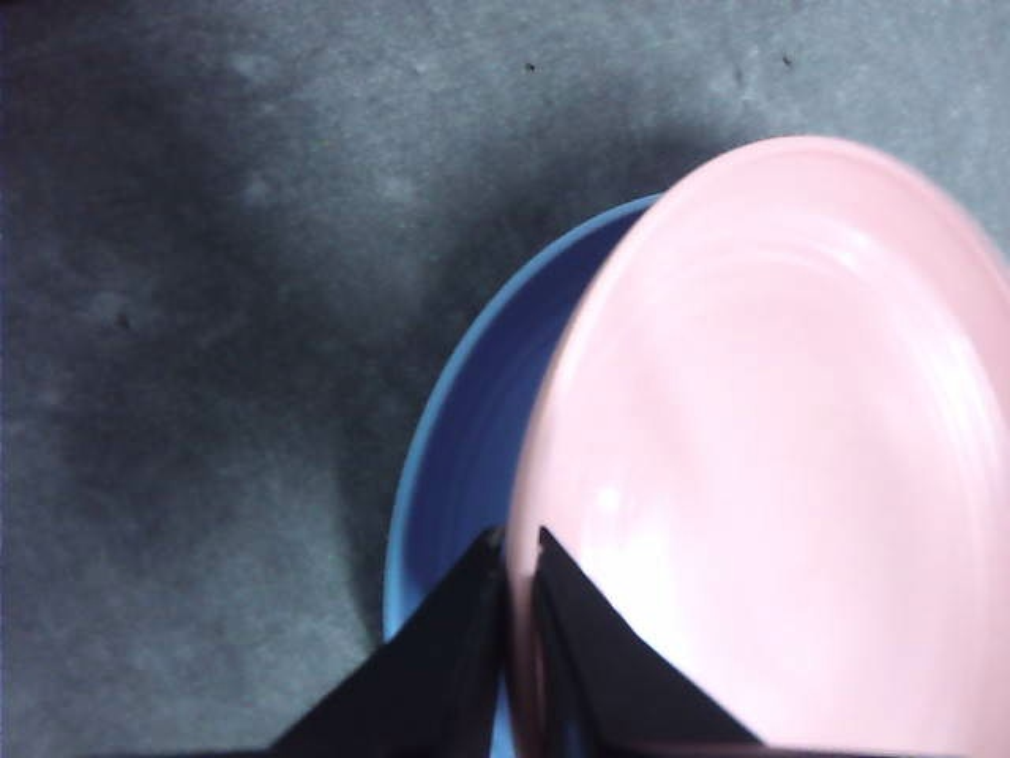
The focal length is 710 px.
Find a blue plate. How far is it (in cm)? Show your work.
Location: (453, 493)
Opposite edges: (385, 634), (574, 229)
Size in the image = √((574 - 385)² + (634 - 229)²) = 447 px
Physical size ≈ 10.1 cm
Depth = focal length × physical size / size in the image = 710 × 10.1 / 447 = 16.0 cm
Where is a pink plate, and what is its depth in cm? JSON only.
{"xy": [766, 454], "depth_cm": 19.3}
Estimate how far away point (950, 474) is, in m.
0.23
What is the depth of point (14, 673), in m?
0.15
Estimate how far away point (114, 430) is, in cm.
15.8
